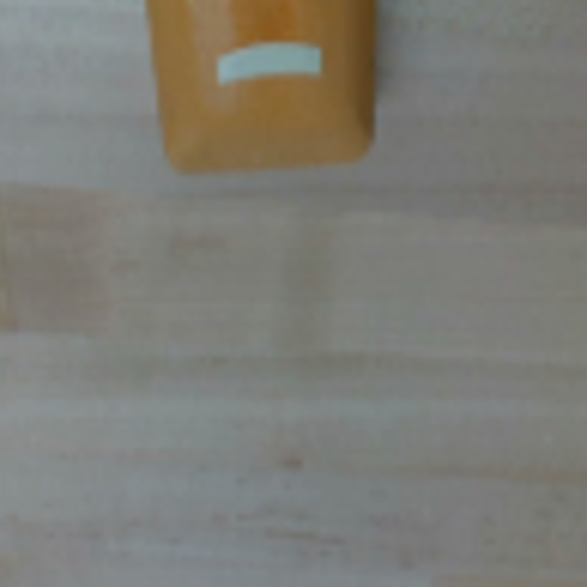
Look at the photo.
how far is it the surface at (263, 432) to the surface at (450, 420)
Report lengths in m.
Roughly 0.056 m
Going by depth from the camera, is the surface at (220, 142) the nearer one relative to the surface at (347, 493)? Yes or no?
Yes
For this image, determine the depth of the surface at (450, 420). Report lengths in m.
Roughly 0.225 m
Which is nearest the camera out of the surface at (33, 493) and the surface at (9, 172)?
The surface at (9, 172)
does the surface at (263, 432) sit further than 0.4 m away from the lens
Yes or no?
No
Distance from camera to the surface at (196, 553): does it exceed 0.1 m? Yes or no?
Yes
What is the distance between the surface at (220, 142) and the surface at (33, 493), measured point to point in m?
Roughly 0.125 m
